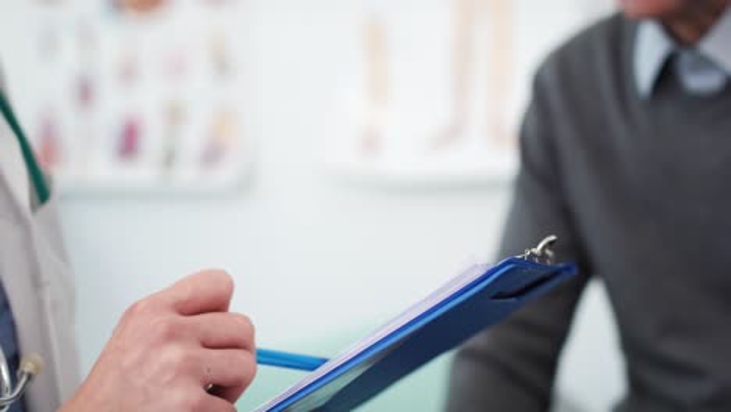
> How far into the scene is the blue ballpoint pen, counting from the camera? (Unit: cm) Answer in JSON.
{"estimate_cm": 85.9}
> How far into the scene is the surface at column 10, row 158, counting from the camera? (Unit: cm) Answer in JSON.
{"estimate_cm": 88.0}
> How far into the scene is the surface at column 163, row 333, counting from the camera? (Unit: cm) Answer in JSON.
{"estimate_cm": 75.4}
